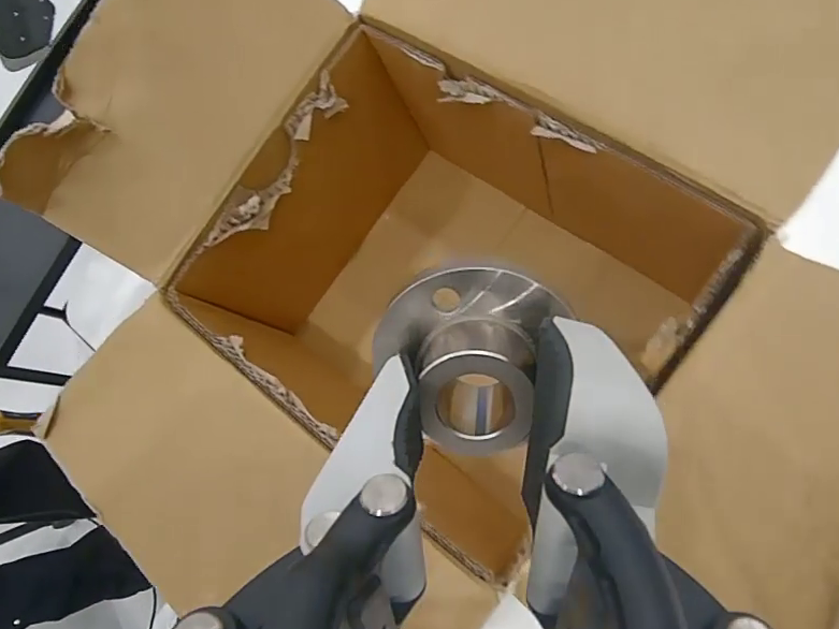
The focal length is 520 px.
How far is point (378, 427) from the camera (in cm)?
10.3
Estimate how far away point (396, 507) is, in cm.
8.4
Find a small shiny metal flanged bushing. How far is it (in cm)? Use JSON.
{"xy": [468, 325], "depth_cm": 12.5}
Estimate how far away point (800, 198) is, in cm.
25.6
